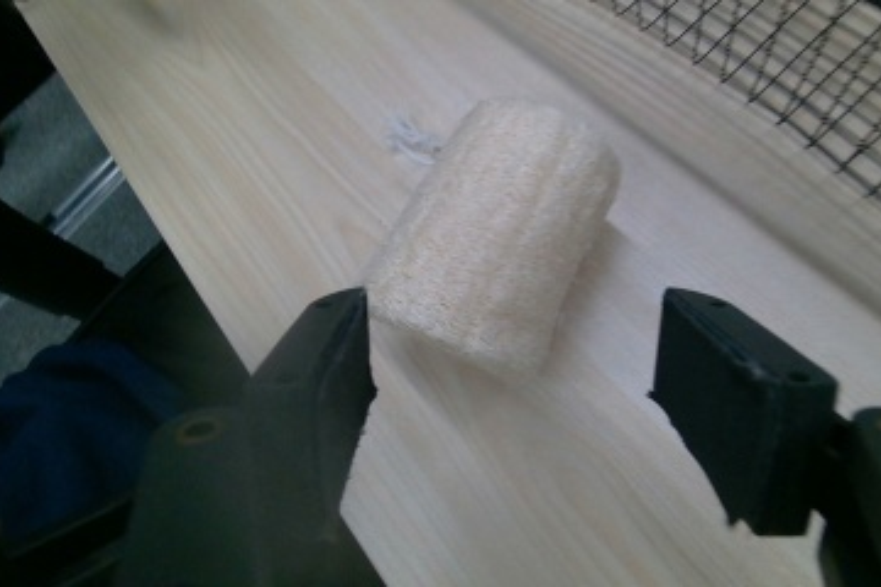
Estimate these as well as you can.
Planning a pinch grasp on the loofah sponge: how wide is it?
5.2 cm.
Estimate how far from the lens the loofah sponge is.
14.6 cm.
